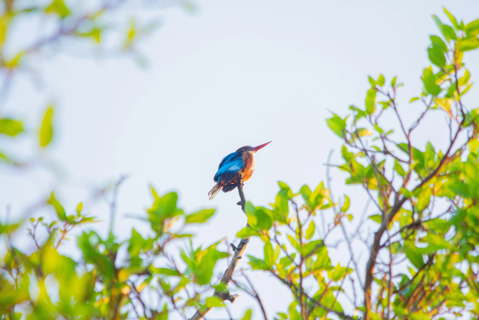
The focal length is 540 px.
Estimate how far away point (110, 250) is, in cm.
80.6
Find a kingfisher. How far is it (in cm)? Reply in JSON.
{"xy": [235, 169], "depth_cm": 173.5}
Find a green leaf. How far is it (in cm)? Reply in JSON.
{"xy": [46, 128], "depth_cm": 70.3}
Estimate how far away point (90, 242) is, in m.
0.819
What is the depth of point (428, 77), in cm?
97.2
